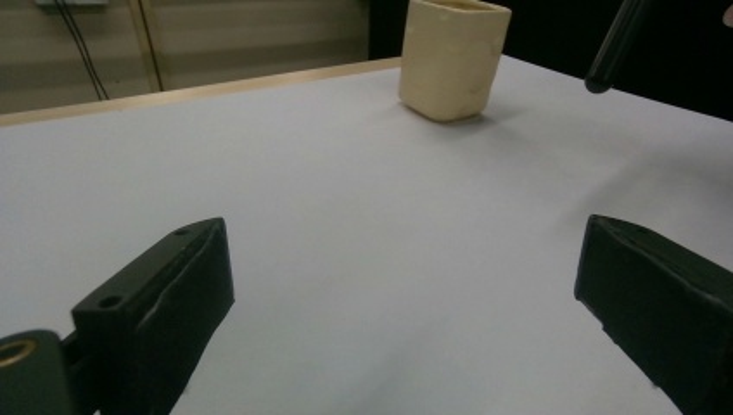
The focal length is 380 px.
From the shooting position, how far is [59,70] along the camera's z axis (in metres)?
1.141

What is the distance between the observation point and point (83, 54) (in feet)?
3.771

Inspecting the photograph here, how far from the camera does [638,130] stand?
0.428m

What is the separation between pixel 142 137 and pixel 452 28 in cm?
29.0

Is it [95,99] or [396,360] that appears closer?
[396,360]

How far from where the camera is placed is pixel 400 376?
16.8 cm

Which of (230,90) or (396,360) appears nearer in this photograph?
(396,360)

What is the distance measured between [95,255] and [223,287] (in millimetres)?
172

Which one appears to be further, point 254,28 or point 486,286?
point 254,28

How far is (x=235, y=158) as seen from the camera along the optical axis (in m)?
0.306

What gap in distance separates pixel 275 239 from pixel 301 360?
0.085 m

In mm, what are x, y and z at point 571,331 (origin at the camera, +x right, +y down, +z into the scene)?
(107, 65, 195)

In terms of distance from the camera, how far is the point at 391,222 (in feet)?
0.841

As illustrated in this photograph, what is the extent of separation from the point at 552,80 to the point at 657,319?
1.894 ft

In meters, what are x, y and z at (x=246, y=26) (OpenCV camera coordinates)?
(-0.469, -0.705, 1.451)

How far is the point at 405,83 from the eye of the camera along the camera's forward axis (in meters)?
0.404

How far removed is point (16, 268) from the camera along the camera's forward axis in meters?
0.198

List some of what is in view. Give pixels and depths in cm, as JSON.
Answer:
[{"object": "cup", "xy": [453, 56], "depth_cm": 35.1}]
